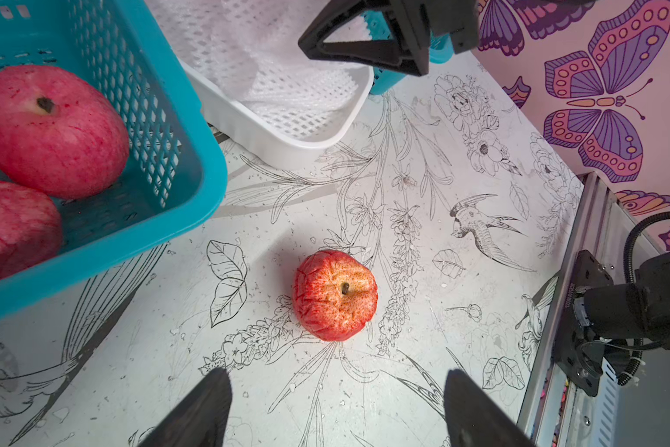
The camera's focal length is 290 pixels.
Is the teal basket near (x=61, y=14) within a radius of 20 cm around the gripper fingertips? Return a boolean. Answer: false
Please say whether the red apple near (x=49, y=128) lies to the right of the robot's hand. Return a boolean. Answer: false
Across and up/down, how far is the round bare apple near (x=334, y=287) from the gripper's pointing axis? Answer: left by 0.4 cm / down by 5.3 cm
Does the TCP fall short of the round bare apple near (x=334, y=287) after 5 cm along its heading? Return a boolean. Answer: true
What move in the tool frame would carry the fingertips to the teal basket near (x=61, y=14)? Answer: left by 22.5 cm / up by 12.0 cm / forward by 21.9 cm
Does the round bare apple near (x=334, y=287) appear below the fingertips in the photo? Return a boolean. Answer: false
